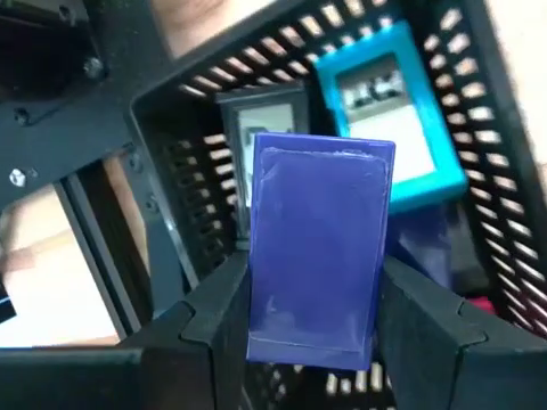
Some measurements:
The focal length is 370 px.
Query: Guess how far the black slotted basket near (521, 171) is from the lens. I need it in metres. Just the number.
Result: 0.095
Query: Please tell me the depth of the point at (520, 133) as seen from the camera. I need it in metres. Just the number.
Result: 0.093
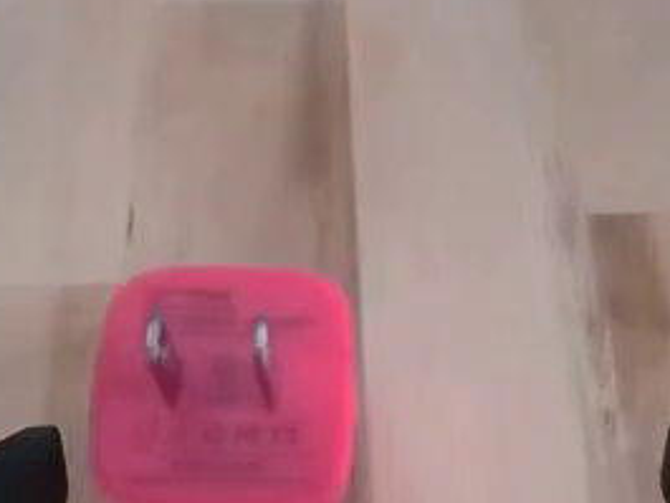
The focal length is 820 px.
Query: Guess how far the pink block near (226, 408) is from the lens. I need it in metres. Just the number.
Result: 0.103
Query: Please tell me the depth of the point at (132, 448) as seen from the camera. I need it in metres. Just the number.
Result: 0.101
